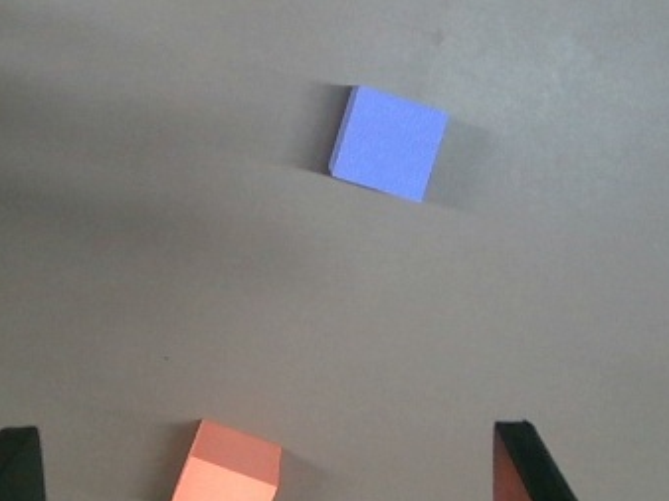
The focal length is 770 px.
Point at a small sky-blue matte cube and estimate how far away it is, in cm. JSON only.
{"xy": [390, 135], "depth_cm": 48.4}
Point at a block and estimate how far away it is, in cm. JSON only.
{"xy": [228, 482], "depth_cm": 50.7}
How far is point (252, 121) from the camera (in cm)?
53.9
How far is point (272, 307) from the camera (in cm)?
55.3
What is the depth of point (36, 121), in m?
0.536
